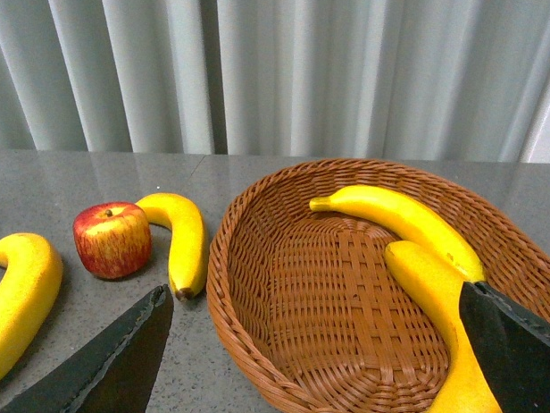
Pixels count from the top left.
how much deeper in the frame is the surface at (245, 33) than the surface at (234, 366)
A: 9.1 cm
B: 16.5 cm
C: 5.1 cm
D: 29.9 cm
D: 29.9 cm
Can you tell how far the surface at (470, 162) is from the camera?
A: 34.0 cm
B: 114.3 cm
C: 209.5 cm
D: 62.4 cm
D: 62.4 cm
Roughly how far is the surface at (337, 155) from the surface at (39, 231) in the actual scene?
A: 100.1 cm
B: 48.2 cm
B: 48.2 cm
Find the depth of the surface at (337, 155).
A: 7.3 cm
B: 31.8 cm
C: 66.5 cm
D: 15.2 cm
C: 66.5 cm
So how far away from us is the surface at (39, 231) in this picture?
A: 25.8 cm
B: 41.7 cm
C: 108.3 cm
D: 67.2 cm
B: 41.7 cm
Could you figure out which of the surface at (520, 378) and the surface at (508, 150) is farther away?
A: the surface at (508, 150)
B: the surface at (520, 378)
A: the surface at (508, 150)
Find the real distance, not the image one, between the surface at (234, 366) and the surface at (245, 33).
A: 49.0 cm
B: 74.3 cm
A: 49.0 cm
